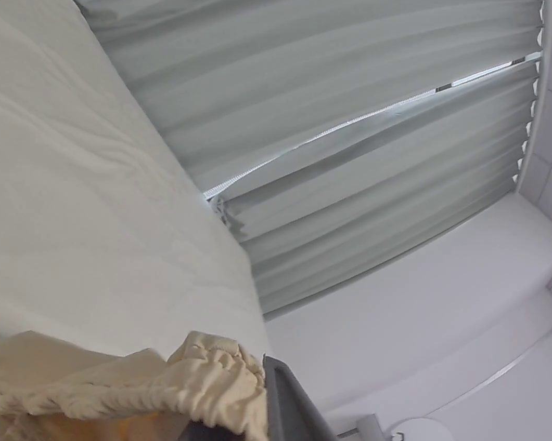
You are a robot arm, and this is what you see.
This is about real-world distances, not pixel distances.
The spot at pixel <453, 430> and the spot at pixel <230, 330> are 7.7 ft apart.
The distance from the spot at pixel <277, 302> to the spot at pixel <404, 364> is 3.7 ft.
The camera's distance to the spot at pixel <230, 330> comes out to 2.8 ft.
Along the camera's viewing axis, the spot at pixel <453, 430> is 5.6 ft out.
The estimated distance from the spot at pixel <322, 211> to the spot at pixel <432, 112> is 2.9 ft.
